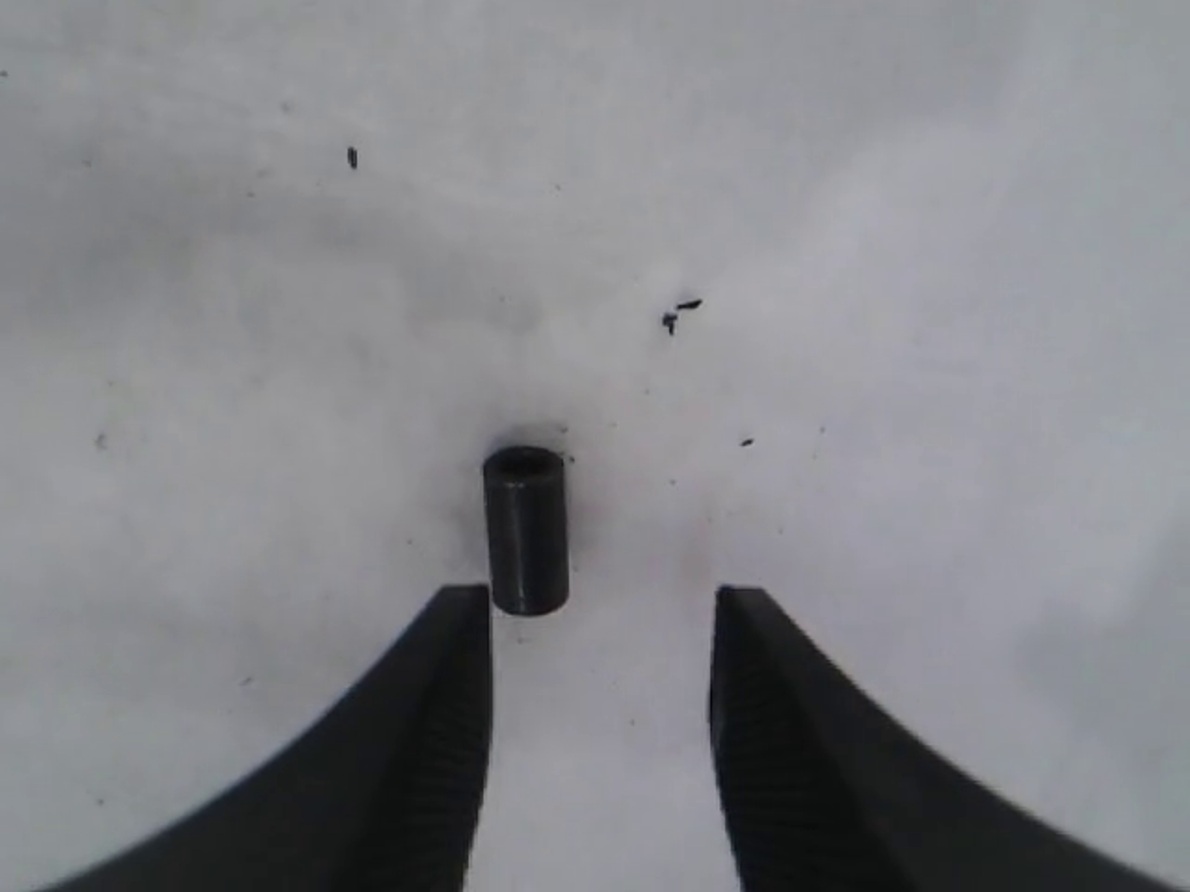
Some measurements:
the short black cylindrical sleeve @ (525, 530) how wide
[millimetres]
That'd be about 17 millimetres.
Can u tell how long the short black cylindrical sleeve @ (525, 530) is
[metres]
0.037 metres.
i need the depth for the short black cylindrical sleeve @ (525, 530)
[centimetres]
I'd say 19.0 centimetres.
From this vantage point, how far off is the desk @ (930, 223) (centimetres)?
The camera is 22.1 centimetres from the desk @ (930, 223).
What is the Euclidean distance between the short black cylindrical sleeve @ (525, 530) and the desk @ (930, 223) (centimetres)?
Best guess: 12.1 centimetres.
